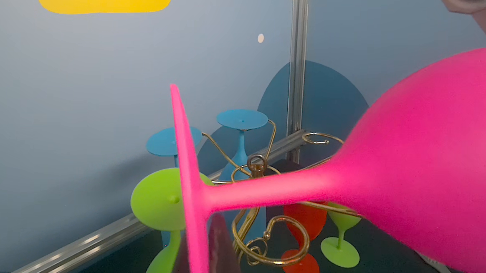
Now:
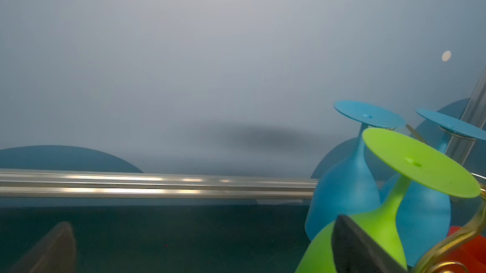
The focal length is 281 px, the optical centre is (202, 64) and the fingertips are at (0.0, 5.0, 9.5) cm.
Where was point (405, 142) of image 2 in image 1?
[171, 177]
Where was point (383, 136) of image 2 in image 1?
[148, 186]
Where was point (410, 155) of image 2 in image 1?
[173, 192]
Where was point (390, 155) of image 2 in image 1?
[148, 204]
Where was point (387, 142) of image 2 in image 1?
[147, 192]
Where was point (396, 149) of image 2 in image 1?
[158, 192]
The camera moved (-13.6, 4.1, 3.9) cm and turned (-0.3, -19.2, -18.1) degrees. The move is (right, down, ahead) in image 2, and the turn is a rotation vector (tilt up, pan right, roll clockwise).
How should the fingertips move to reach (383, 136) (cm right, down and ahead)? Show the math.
Same point in image 1: (148, 186)
Lens distortion: small
With the camera's turn undone = (148, 186) rotated by (0.3, 19.2, 18.1) degrees = (207, 173)
Parallax in x = 207 - 383 = -176 px
Pixels from centre = 207 - 202 = 5 px
Depth = (focal length * move right - pixels from centre * move ahead) / parallax = (281 * (-13.6) - 5 * 3.9) / (-176) = (-3821.6 - 19.5) / (-176) = -3841.1 / (-176) = 21.8 cm
Right of the camera ~ 14.1 cm
Down from the camera ~ 5.2 cm
Offset = (right, down, depth) - fingertips = (14.1, 5.2, 21.8) - (0.0, 5.0, 9.5) = (14.1, 0.2, 12.3) cm
Is that point where the fingertips would close? no
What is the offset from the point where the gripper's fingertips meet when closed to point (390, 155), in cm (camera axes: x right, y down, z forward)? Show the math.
Same point in image 1: (148, 204)
Lens distortion: small
With the camera's turn undone = (148, 204) rotated by (0.3, 19.2, 18.1) degrees = (202, 189)
Parallax in x = 202 - 390 = -188 px
Pixels from centre = 202 - 202 = 0 px
Depth = (focal length * move right - pixels from centre * move ahead) / parallax = (281 * (-13.6) - 0 * 3.9) / (-188) = (-3821.6 - 0) / (-188) = -3821.6 / (-188) = 20.3 cm
Right of the camera ~ 13.6 cm
Down from the camera ~ 6.1 cm
Offset = (right, down, depth) - fingertips = (13.6, 6.1, 20.3) - (0.0, 5.0, 9.5) = (13.6, 1.1, 10.8) cm
Is that point where the fingertips would close? no
